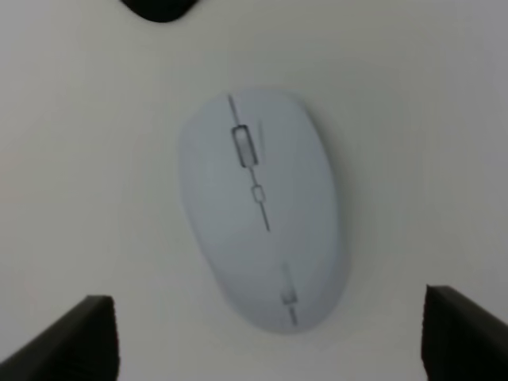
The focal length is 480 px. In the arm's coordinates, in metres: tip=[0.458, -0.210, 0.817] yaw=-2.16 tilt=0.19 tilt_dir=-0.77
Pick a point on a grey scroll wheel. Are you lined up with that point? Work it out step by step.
Grey scroll wheel: pixel (242, 148)
Spot straight below the gripper: (258, 236)
Offset right in the picture ≈ -0.006 m
Offset up in the picture ≈ 0.034 m
Picture right, in the arm's axes = (cos(yaw), sin(yaw)) = (cos(-2.16), sin(-2.16)) = (-0.556, -0.831)
Picture up, in the arm's axes = (-sin(yaw), cos(yaw)) = (0.831, -0.556)
Move = offset right × picture right + offset up × picture up = -0.006 × (-0.556, -0.831) + 0.034 × (0.831, -0.556) = (0.032, -0.014) m
Goal = tip + move = (0.458, -0.210) + (0.032, -0.014) = (0.490, -0.224) m
Distance to move = √(0.032² + (-0.014)²) = 0.035 m
Lined up (within 0.02 m)? 0.035 ≥ 0.02, so no
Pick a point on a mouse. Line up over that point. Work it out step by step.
Mouse: pixel (259, 209)
Spot straight below the gripper: (258, 236)
Offset right in the picture ≈ 0.001 m
Offset up in the picture ≈ 0.010 m
Picture right, in the arm's axes = (cos(yaw), sin(yaw)) = (cos(-2.16), sin(-2.16)) = (-0.556, -0.831)
Picture up, in the arm's axes = (-sin(yaw), cos(yaw)) = (0.831, -0.556)
Move = offset right × picture right + offset up × picture up = 0.001 × (-0.556, -0.831) + 0.010 × (0.831, -0.556) = (0.008, -0.006) m
Goal = tip + move = (0.458, -0.210) + (0.008, -0.006) = (0.466, -0.216) m
Distance to move = √(0.008² + (-0.006)²) = 0.010 m
Lined up before moving (within 0.02 m)? 0.010 < 0.02, so yes
